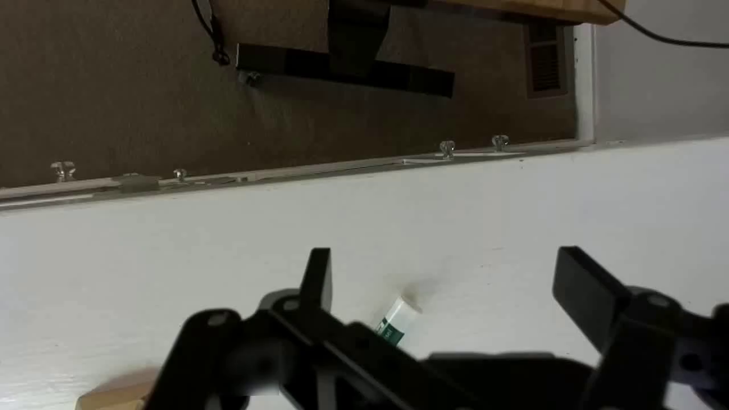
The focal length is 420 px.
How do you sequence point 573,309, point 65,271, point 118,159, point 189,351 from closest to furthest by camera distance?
1. point 189,351
2. point 573,309
3. point 65,271
4. point 118,159

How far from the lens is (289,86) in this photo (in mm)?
921

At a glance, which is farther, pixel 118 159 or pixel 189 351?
pixel 118 159

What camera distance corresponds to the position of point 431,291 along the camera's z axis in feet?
0.899

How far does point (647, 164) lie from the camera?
0.276 m

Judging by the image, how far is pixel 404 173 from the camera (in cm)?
26.4

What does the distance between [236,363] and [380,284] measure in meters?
0.173

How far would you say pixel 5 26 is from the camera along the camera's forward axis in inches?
33.91

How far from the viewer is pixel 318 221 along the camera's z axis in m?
0.264

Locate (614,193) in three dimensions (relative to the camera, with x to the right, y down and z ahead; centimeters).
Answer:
(16.4, -0.9, 27.7)

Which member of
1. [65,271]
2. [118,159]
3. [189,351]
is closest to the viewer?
[189,351]

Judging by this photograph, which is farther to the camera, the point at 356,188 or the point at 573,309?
the point at 356,188

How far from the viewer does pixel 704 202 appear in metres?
0.283

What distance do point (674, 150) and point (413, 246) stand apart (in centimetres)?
18.4

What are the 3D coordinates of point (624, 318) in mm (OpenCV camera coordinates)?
(63, 27, 103)

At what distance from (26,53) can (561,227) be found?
1077 millimetres

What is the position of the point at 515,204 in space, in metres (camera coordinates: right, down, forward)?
(0.097, -0.002, 0.272)

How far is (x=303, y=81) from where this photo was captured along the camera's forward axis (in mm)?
922

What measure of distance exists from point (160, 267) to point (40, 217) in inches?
3.00

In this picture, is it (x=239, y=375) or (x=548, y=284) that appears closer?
(x=239, y=375)

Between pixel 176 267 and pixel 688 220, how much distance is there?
33.9cm

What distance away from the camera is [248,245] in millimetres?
263

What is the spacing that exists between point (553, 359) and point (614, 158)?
0.224m
